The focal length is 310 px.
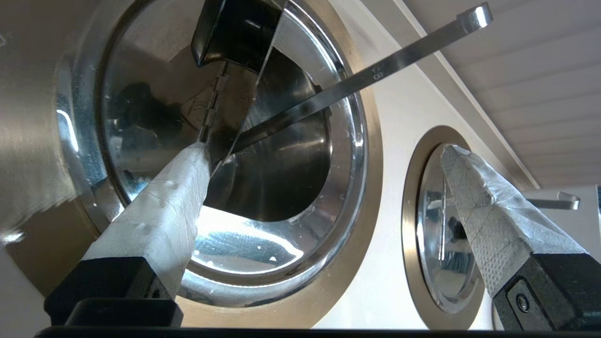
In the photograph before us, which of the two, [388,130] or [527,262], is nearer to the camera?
[527,262]

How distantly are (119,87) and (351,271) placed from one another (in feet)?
0.782

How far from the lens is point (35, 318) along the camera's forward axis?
5.26 inches

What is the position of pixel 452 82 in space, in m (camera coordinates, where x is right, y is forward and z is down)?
(0.232, 0.461, -0.139)

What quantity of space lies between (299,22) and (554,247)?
257 millimetres

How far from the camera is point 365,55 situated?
1.148ft

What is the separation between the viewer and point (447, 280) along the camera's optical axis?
413 mm

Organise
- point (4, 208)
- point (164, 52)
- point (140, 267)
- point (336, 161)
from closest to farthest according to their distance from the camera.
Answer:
point (140, 267), point (4, 208), point (164, 52), point (336, 161)

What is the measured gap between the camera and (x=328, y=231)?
0.891ft

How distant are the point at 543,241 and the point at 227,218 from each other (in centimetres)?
17.1

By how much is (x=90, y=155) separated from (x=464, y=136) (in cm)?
56.0

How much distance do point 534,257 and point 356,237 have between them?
227 millimetres

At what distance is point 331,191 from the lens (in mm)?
283

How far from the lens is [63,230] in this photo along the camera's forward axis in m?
0.142

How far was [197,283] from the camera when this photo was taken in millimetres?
184

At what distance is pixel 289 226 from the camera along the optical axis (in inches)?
9.59

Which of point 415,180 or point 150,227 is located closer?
point 150,227

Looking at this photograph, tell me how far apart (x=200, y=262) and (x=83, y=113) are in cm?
10.4

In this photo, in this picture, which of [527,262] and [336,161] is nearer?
[527,262]

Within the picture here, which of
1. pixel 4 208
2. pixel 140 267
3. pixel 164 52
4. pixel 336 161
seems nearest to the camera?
pixel 140 267

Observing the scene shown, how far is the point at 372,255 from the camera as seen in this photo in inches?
12.52

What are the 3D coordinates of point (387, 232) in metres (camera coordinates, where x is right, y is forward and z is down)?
(0.098, 0.344, 0.066)

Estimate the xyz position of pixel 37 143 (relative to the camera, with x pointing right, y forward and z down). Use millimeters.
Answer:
(-122, 140, -14)
